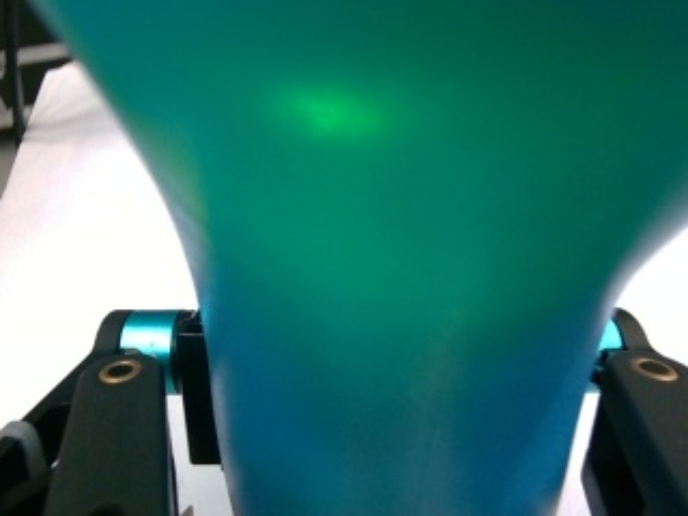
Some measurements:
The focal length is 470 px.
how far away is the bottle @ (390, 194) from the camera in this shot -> Approx. 4.7 centimeters
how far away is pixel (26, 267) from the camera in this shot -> Approx. 22.7 centimeters
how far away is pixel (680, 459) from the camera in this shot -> Approx. 5.9 centimeters
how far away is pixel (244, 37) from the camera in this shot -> Approx. 4.3 centimeters
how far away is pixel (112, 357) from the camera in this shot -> Approx. 7.1 centimeters
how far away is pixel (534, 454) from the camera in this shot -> Approx. 6.7 centimeters
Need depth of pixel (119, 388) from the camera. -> Approx. 6.4 centimeters
